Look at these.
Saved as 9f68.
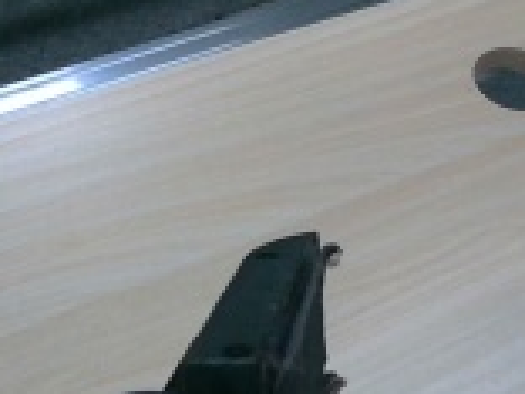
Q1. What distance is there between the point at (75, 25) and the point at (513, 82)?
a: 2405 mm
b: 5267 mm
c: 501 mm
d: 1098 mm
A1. d

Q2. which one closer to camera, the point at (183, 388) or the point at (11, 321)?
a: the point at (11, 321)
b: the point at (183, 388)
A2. b

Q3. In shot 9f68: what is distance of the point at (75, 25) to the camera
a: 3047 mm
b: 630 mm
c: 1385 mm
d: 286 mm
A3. c

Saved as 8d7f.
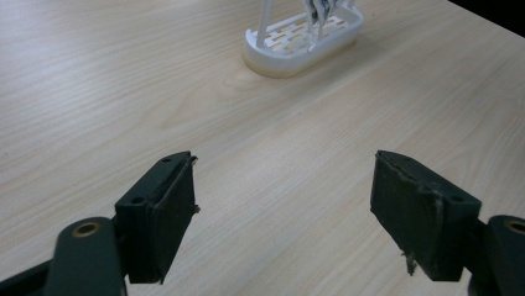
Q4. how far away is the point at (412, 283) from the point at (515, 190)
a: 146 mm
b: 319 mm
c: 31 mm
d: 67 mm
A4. a

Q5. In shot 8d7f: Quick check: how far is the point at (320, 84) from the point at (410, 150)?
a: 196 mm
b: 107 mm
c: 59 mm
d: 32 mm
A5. b

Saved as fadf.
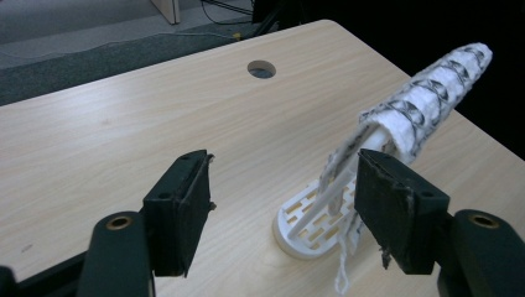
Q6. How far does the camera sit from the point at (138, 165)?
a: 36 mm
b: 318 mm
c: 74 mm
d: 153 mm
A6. b

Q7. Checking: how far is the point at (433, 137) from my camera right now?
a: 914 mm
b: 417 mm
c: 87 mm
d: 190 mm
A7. b

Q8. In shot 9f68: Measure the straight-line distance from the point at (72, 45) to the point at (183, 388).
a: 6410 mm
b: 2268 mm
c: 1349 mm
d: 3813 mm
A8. c

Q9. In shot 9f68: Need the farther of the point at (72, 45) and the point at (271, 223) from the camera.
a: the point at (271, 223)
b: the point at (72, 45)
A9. b

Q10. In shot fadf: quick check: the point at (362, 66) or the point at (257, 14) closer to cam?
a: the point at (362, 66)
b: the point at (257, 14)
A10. a

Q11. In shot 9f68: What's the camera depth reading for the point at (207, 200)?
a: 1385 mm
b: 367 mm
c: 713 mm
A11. b

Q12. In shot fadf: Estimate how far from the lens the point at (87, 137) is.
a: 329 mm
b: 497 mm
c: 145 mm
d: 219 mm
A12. a

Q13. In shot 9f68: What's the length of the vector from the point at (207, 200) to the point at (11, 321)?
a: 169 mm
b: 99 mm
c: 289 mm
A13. b

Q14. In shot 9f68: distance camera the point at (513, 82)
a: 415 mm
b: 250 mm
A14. a

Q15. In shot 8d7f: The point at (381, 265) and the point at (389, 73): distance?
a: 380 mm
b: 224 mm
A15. b

